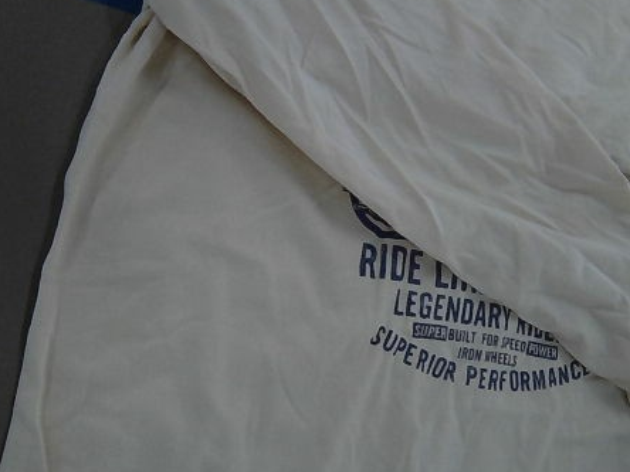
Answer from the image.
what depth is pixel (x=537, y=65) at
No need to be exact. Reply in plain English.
The depth of pixel (x=537, y=65) is 0.36 meters.
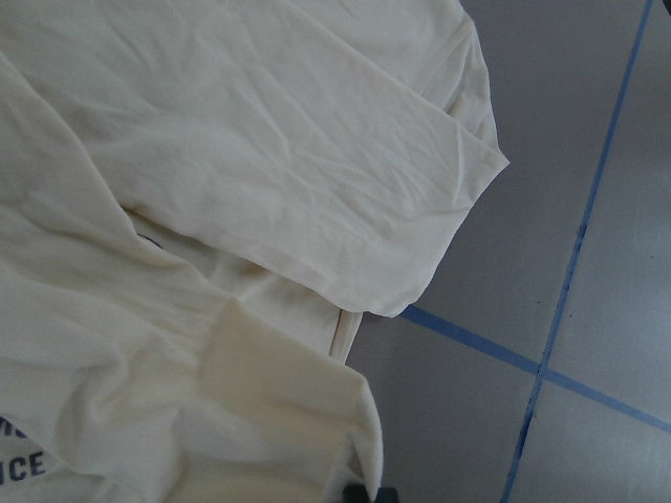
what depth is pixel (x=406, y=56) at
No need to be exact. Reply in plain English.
The depth of pixel (x=406, y=56) is 0.29 meters.
